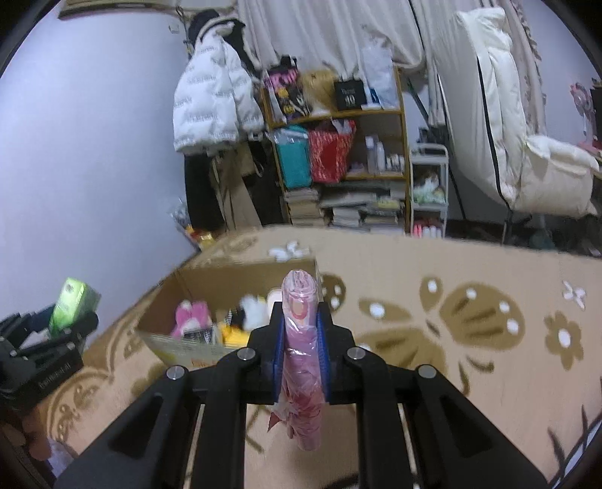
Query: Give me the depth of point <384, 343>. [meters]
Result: Point <384, 343> sits about 0.298 meters away.
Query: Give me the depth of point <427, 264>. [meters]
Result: Point <427, 264> sits about 0.430 meters away.
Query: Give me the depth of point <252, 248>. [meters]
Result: Point <252, 248> sits about 0.621 meters away.
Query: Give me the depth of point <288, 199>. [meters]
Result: Point <288, 199> sits about 1.259 meters away.
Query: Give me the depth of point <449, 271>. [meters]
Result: Point <449, 271> sits about 0.395 meters away.
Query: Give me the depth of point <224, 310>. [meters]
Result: Point <224, 310> sits about 0.400 meters away.
